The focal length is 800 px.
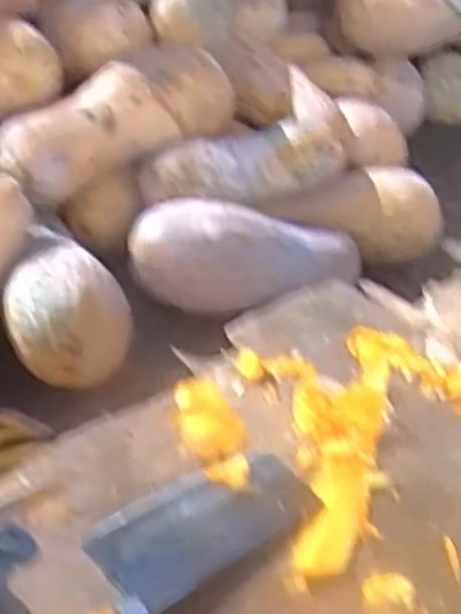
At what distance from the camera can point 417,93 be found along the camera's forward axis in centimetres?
171.8

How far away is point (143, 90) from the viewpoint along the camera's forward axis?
125.7cm

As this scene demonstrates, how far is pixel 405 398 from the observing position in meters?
0.71

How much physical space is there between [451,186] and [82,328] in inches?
44.95

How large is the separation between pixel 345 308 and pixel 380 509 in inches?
9.90

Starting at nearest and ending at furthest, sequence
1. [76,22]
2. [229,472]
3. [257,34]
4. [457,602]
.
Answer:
1. [457,602]
2. [229,472]
3. [76,22]
4. [257,34]

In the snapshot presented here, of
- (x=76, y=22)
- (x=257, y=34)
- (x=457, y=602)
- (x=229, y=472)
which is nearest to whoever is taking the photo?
(x=457, y=602)

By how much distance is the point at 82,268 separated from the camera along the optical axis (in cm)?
107.0

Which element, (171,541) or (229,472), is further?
(229,472)

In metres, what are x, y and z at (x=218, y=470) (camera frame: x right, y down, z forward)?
(-0.010, 0.130, 0.628)

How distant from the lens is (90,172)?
1.23 meters

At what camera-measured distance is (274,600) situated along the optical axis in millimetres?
537

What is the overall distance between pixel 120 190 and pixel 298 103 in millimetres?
391

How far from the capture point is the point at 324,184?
133.1 cm

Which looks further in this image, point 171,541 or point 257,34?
point 257,34

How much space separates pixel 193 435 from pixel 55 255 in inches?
20.54

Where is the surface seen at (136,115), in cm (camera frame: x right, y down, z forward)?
(-14.1, -28.8, 125.9)

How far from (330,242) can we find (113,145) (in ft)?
1.18

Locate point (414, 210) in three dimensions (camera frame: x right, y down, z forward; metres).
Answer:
(0.293, -0.153, 1.266)

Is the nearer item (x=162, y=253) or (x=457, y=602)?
(x=457, y=602)

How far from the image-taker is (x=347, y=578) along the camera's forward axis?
55.2 cm

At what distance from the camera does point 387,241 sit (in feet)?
4.15

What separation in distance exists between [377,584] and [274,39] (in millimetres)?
1422
